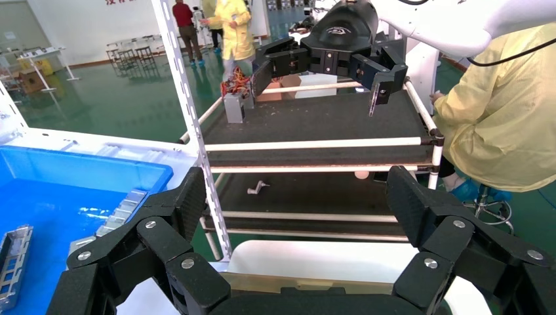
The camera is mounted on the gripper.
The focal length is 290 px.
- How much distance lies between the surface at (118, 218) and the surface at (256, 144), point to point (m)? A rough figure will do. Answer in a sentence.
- The distance is about 0.76 m.
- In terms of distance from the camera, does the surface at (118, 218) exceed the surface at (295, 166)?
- no
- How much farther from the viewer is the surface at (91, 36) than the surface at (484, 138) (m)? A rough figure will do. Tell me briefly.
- About 4.69 m.
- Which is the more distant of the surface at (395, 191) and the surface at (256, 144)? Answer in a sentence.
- I'd go with the surface at (256, 144).
